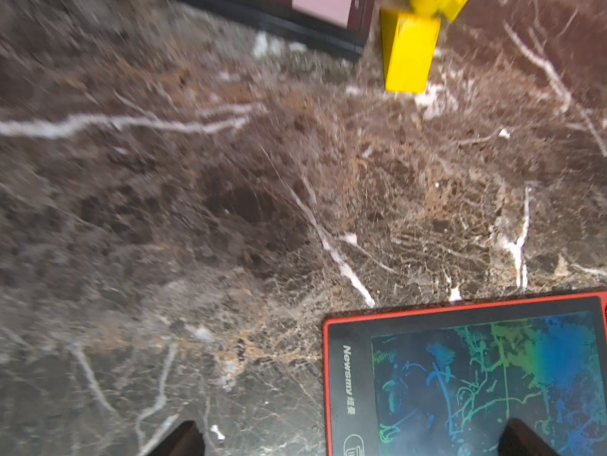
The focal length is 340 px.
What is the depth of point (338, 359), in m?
0.197
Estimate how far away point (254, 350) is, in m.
0.191
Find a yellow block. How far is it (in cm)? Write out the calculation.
Location: (409, 32)
Edges: (382, 48), (433, 57)
Size in pixels = √((433 - 382)² + (57 - 48)²) = 52 px
Real size ≈ 3.4 cm
Depth = focal length × real size / size in pixels = 340 × 3.4 / 52 = 22.2 cm
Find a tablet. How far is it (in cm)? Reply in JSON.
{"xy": [429, 375], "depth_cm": 20.9}
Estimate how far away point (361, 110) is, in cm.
22.6
